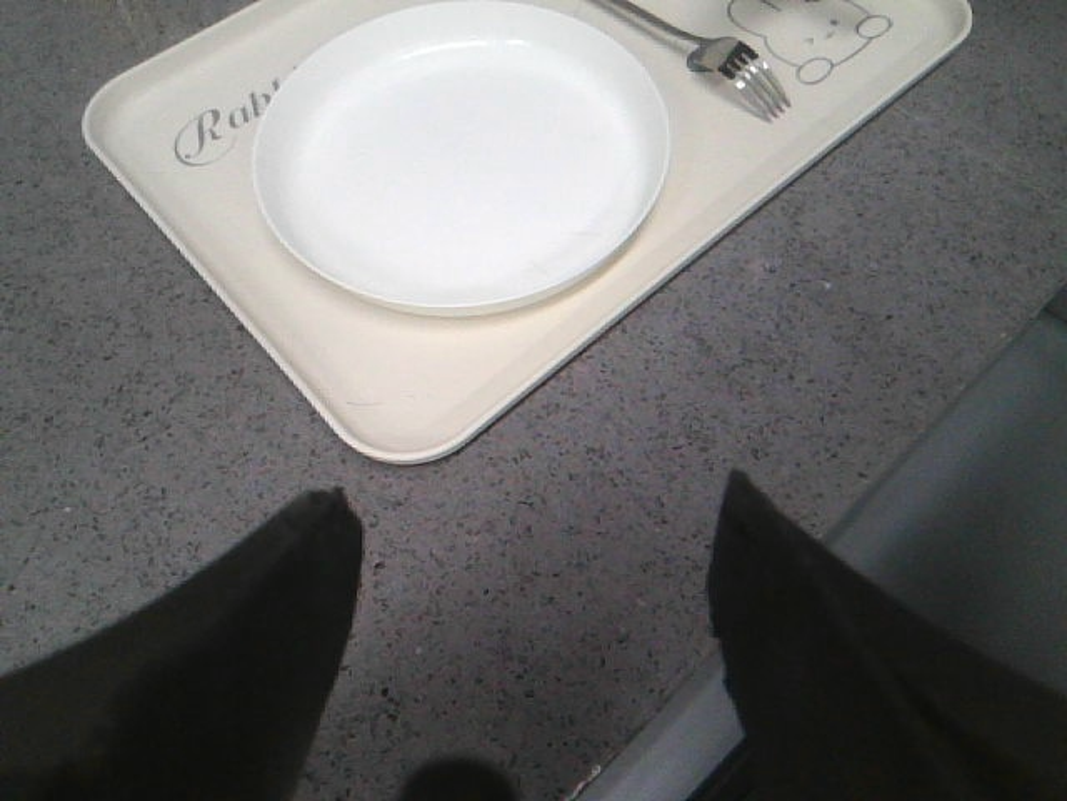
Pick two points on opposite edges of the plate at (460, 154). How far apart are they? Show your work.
Actual span ≈ 18.2 cm
Edge pixels: (254, 157), (667, 157)
Span in the image = 667 - 254 = 413 px
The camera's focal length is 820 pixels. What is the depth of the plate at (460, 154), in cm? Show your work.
Distance from the camera = focal length × actual span / span in the image = 820 × 18.2 / 413 = 36.1 cm
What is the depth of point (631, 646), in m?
0.273
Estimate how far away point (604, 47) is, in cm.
39.1
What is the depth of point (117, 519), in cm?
30.2
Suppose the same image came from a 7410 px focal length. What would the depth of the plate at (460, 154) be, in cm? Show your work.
Distance from the camera = focal length × actual span / span in the image = 7410 × 18.2 / 413 = 326.5 cm
